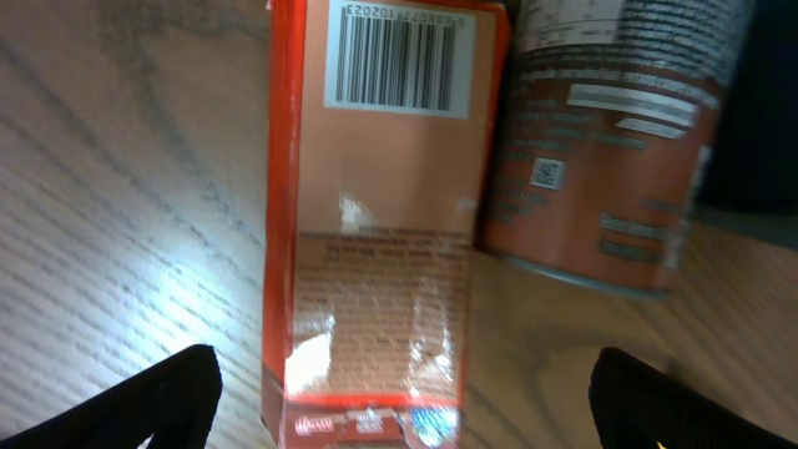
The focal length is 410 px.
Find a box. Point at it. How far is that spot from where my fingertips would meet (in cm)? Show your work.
Where the fingertips would meet: pixel (397, 368), depth ≈ 9.5 cm
Box: pixel (387, 66), depth ≈ 10.8 cm
Forward = object depth − fingertip depth = 10.8 − 9.5 = 1.3 cm
Right of the fingertips ≈ -0.3 cm
Down from the fingertips ≈ -7.6 cm
Distance = √(forward² + right² + down²) = √(1.3² + (-0.3)² + (-7.6)²) = 7.7 cm
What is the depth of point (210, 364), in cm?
9.3
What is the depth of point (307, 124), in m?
0.108
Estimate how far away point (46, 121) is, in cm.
13.4
